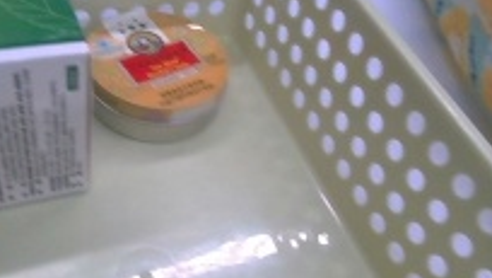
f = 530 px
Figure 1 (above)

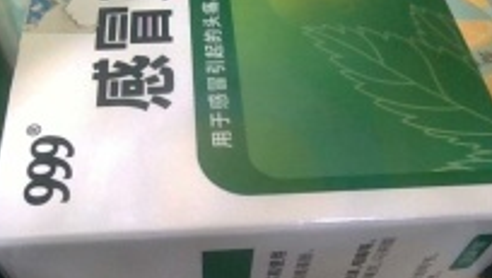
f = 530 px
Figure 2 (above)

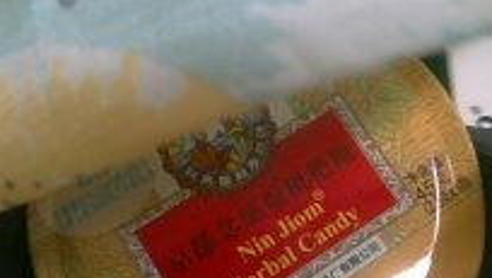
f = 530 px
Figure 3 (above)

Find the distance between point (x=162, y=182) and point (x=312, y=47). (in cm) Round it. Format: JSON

{"value_cm": 3}

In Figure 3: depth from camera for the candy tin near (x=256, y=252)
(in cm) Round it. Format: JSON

{"value_cm": 7}

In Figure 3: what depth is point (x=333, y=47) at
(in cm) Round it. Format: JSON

{"value_cm": 8}

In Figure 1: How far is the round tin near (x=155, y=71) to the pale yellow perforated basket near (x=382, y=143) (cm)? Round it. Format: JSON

{"value_cm": 11}

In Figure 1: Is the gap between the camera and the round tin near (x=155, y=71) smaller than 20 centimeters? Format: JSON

{"value": false}

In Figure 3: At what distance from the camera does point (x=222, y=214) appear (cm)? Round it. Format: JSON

{"value_cm": 7}

